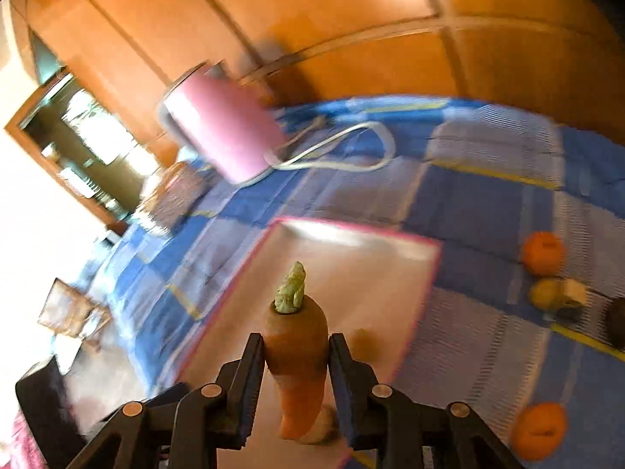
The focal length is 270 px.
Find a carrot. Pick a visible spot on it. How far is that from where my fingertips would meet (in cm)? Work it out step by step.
Where the fingertips would meet: pixel (297, 342), depth ≈ 12.9 cm
Carrot: pixel (295, 333), depth ≈ 10.6 cm
Ahead = object depth − fingertip depth = 10.6 − 12.9 = -2.3 cm
Right of the fingertips ≈ -0.1 cm
Down from the fingertips ≈ -1.0 cm
Total distance = √(ahead² + right² + down²) = √((-2.3)² + (-0.1)² + (-1.0)²) = 2.5 cm
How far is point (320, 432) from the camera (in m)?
0.163
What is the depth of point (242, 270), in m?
0.293
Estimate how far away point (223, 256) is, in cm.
38.5
